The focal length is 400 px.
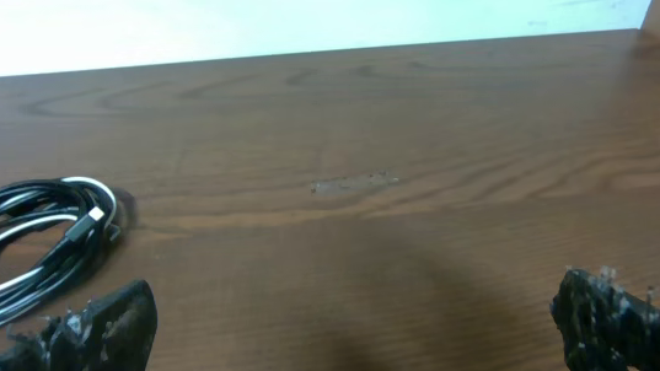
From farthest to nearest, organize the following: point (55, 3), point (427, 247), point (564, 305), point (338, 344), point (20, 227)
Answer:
point (55, 3), point (20, 227), point (427, 247), point (338, 344), point (564, 305)

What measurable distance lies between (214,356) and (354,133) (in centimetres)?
25.6

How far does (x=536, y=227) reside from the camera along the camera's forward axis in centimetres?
31.3

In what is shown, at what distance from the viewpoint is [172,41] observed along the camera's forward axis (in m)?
0.57

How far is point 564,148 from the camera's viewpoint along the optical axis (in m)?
0.39

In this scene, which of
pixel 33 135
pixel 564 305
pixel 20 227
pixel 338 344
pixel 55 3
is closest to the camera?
pixel 564 305

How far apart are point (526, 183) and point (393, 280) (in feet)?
0.54

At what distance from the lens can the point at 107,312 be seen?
0.08 metres

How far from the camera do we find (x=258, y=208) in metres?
0.35

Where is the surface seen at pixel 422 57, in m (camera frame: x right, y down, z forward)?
(0.134, -0.186, 0.565)

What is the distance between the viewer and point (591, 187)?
34.3 cm

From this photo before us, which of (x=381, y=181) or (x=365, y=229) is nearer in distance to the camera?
(x=365, y=229)

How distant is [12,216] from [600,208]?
1.597ft

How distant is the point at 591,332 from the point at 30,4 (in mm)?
685

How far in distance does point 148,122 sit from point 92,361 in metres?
0.43

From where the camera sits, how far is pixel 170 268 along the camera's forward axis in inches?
11.99

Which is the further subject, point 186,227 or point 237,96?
point 237,96

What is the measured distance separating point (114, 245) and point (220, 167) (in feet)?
0.37

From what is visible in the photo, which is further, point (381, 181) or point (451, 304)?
point (381, 181)

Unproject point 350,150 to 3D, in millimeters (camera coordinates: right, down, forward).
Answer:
(22, -36, 403)

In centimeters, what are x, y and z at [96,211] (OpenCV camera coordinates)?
(-16.9, 1.9, 29.6)

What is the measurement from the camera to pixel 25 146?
43.8 cm

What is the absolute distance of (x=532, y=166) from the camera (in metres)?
0.37
